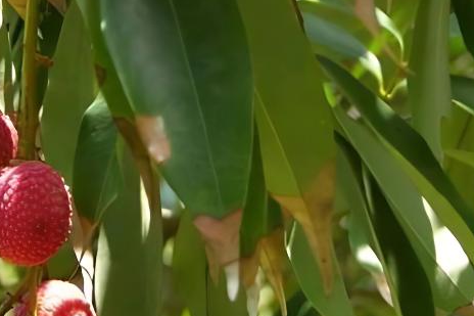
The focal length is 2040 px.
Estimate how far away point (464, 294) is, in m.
0.702
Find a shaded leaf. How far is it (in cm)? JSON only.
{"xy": [178, 36], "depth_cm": 57.4}
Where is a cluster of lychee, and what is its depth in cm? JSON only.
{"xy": [18, 241], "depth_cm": 62.7}
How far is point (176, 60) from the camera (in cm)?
56.9
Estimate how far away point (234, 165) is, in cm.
55.4
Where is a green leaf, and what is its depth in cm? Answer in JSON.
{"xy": [279, 82], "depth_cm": 59.6}
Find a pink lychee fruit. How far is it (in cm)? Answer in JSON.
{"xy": [26, 213], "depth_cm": 62.1}
